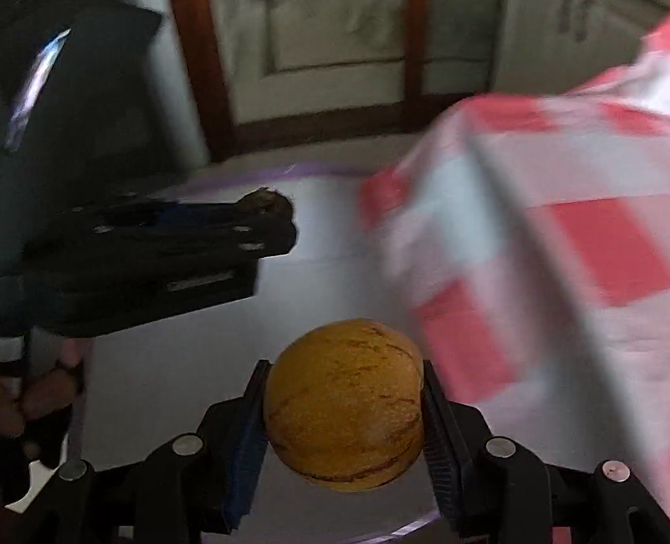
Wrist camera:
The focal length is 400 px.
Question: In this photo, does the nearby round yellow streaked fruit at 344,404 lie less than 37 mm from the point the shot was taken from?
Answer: no

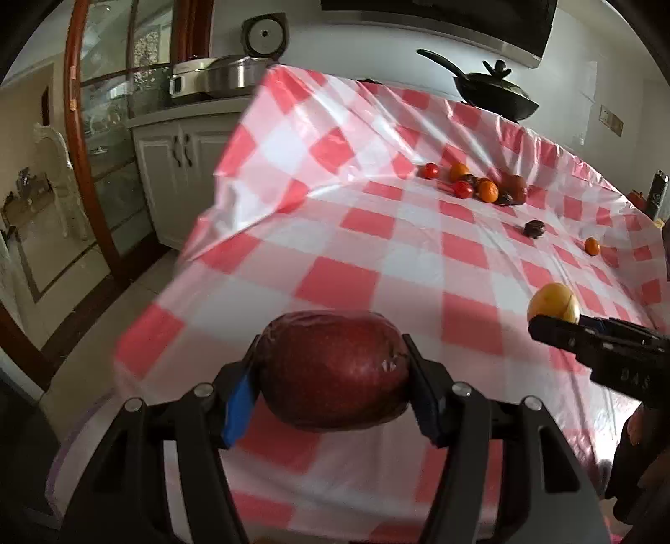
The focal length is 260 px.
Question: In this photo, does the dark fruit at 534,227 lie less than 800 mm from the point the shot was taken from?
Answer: yes

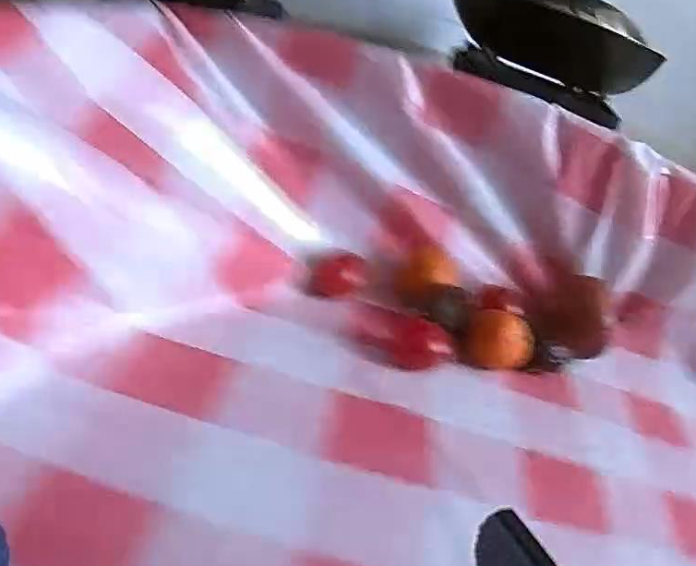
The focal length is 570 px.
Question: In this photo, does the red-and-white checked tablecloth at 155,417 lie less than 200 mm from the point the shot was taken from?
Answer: no

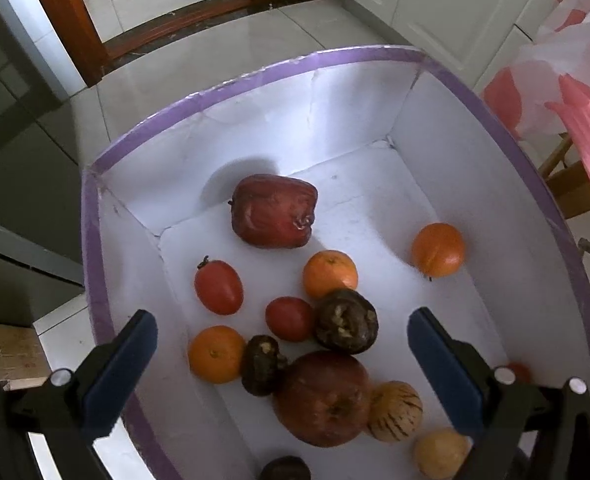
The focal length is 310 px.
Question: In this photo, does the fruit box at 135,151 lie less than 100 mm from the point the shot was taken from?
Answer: no

